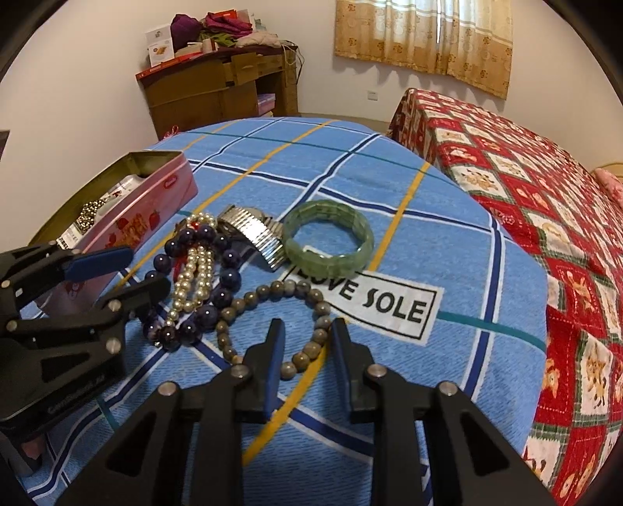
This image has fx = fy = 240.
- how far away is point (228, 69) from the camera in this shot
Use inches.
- 30.8 in
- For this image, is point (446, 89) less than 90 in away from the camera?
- yes
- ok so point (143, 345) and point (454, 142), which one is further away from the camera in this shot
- point (454, 142)
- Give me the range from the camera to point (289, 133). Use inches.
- 11.3 in
